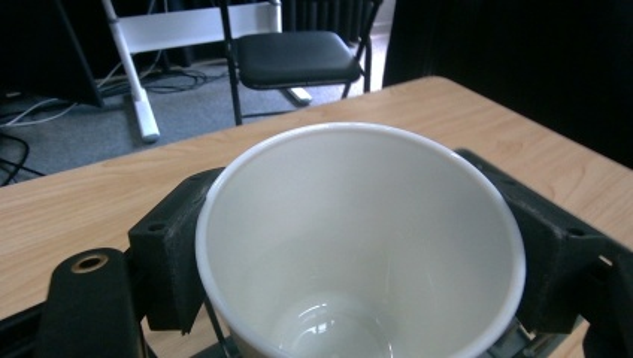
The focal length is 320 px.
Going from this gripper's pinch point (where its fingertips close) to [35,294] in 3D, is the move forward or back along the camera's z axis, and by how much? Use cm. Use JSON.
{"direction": "forward", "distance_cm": 10.6}

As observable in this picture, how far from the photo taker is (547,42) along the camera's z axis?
3.490ft

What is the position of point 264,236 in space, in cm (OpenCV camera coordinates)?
(-1.5, 1.8, 9.8)

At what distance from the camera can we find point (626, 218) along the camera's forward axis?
11.41 inches

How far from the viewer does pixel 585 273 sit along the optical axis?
6.7cm

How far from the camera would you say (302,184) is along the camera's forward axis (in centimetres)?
9.9

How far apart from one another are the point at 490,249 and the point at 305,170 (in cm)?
5.3

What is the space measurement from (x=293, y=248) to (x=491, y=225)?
0.200ft

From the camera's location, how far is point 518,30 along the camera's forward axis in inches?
44.70

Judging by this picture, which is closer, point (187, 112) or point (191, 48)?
point (187, 112)

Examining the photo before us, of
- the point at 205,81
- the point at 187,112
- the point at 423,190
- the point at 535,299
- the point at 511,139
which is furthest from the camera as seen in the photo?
the point at 205,81

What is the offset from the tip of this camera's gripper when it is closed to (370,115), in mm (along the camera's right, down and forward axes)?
(60, -86, 296)

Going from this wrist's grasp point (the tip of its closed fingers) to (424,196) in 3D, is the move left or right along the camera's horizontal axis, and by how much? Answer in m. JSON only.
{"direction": "right", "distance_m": 0.021}

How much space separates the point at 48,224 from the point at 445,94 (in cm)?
47.5

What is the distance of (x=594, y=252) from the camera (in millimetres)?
65

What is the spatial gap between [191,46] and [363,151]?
6.711ft

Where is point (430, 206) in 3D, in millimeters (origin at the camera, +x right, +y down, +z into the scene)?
(33, 8, 93)

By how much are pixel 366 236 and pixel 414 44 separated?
1383 mm

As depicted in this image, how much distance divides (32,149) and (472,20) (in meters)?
1.826

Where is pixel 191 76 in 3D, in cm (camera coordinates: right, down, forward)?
(-69.4, -57.4, 181.5)

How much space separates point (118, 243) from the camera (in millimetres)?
252

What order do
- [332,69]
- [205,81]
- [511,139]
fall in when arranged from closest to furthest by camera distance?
[511,139] → [332,69] → [205,81]

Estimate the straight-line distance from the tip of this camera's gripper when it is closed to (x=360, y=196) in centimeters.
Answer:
1.1

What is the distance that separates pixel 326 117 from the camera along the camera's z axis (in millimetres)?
403

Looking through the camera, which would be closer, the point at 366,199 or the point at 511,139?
the point at 366,199

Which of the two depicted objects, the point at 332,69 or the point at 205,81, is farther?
the point at 205,81

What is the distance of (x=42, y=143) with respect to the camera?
52.97 inches
